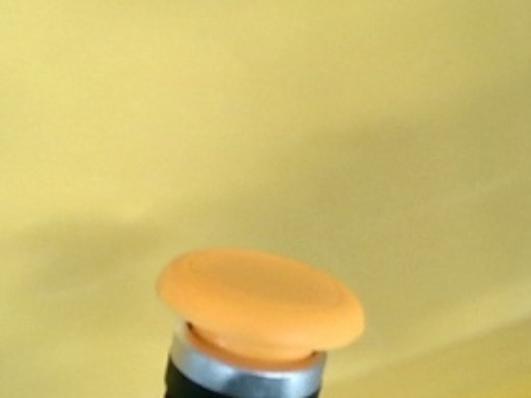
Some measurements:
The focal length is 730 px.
Operator: Width of the orange-yellow cap please.
(A) 0.8 cm
(B) 1.8 cm
(C) 3.8 cm
Robot: (C) 3.8 cm
Operator: How far into the scene is the yellow tray, counting from the camera?
(A) 18.7 cm
(B) 37.2 cm
Robot: (A) 18.7 cm
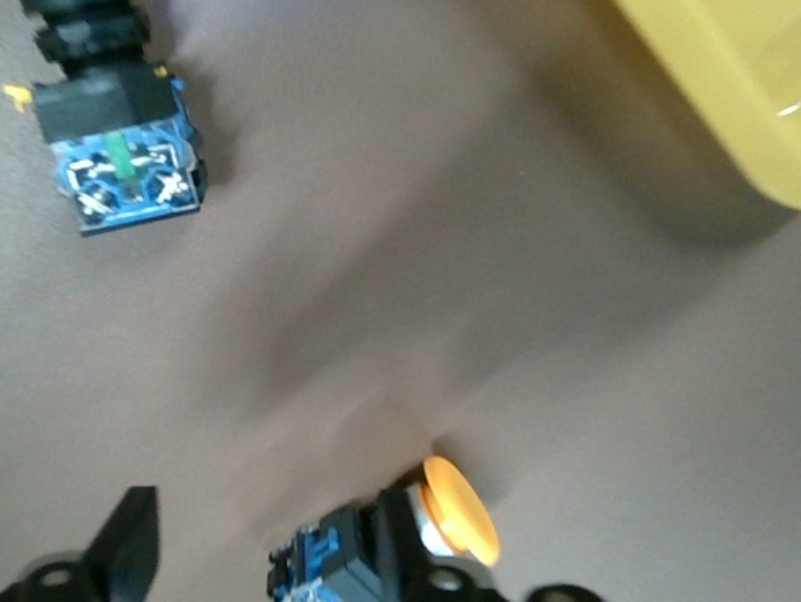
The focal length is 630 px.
Operator: How far into the scene is the yellow cap at pixel x=451, y=502, counting from the camera?
(A) 4.6 cm
(B) 20.5 cm
(C) 43.1 cm
(D) 9.7 cm
Robot: (B) 20.5 cm
